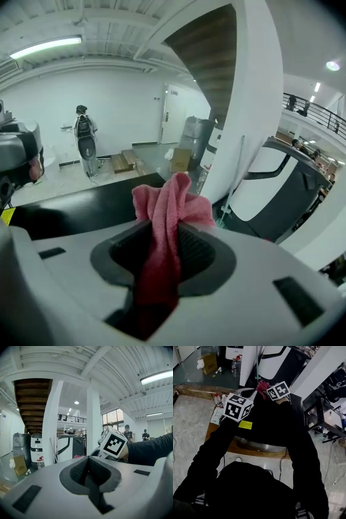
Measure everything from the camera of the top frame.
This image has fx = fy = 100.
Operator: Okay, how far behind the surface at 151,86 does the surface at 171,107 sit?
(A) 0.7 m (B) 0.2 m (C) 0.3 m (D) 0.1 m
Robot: A
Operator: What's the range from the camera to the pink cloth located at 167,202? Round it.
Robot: 0.1 m
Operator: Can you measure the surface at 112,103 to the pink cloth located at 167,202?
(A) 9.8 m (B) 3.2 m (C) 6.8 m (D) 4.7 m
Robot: B
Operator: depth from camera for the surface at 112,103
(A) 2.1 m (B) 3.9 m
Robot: A
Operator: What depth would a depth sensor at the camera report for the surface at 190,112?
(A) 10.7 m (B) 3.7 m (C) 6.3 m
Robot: B
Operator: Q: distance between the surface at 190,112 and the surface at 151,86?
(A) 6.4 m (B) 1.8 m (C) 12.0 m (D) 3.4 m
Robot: B
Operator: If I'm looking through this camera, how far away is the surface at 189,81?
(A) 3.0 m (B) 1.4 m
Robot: A
